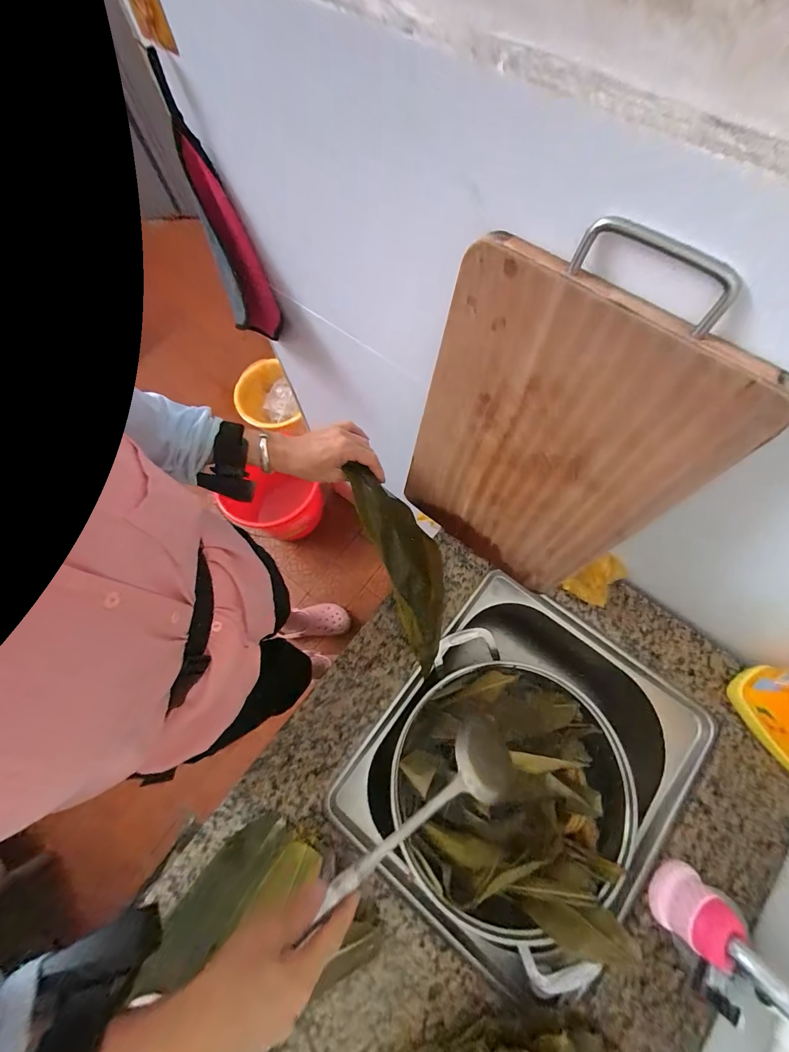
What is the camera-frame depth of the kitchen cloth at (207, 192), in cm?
53.9
